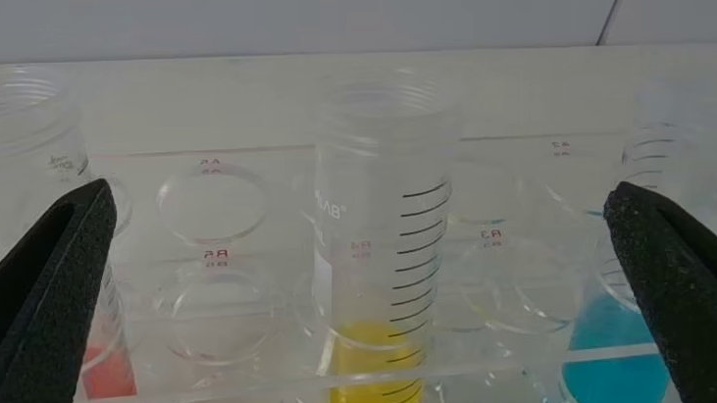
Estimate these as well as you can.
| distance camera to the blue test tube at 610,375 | 0.20 m. |
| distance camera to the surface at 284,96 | 0.33 m. |
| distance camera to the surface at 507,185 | 0.30 m. |
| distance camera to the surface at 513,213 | 0.29 m. |
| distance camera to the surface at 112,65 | 0.34 m. |
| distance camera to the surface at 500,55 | 0.38 m. |
